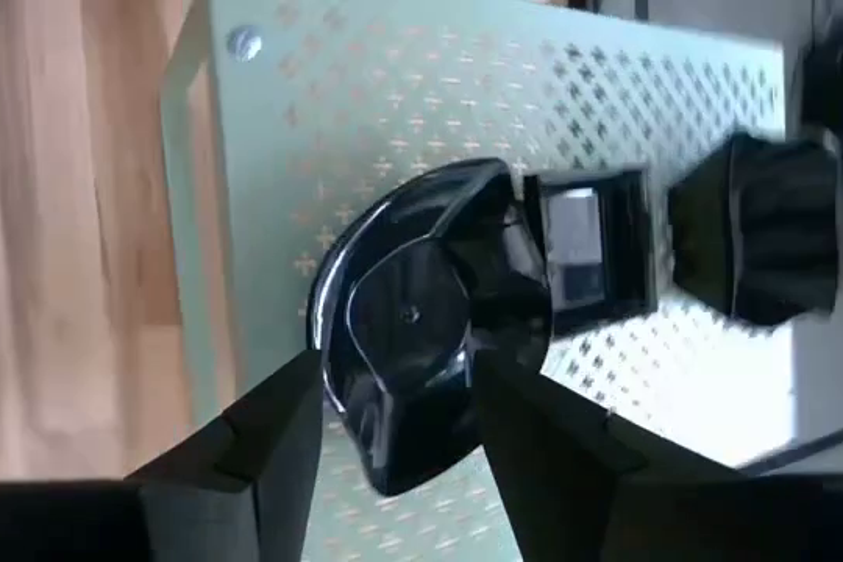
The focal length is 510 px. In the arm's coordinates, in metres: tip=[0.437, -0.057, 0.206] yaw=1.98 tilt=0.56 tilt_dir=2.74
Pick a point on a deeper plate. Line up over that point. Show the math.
Deeper plate: pixel (770, 227)
Where the gripper would land: (333, 351)
Gap right in the image ≈ 0.223 m
Gap up in the image ≈ 0.047 m
Image right, in the arm's axes = (cos(yaw), sin(yaw)) = (cos(1.98), sin(1.98)) = (-0.398, 0.917)
Image up, in the arm's axes = (-sin(yaw), cos(yaw)) = (-0.917, -0.398)
Move = gap right × image right + gap up × image up = 0.223 × (-0.398, 0.917) + 0.047 × (-0.917, -0.398) = (-0.132, 0.186) m
Target = tip + move = (0.437, -0.057) + (-0.132, 0.186) = (0.305, 0.129) m
Length of the move = √((-0.132)² + 0.186²) = 0.228 m
Lined up before moving (within 0.02 m)? 0.228 ≥ 0.02, so no
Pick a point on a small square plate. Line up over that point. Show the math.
Small square plate: pixel (583, 248)
Where the gripper would land: (333, 351)
Gap right in the image ≈ 0.104 m
Gap up in the image ≈ 0.032 m
Image right, in the arm's axes = (cos(yaw), sin(yaw)) = (cos(1.98), sin(1.98)) = (-0.398, 0.917)
Image up, in the arm's axes = (-sin(yaw), cos(yaw)) = (-0.917, -0.398)
Move = gap right × image right + gap up × image up = 0.104 × (-0.398, 0.917) + 0.032 × (-0.917, -0.398) = (-0.071, 0.083) m
Target = tip + move = (0.437, -0.057) + (-0.071, 0.083) = (0.366, 0.026) m
Length of the move = √((-0.071)² + 0.083²) = 0.109 m
Lined up before moving (within 0.02 m)? 0.109 ≥ 0.02, so no
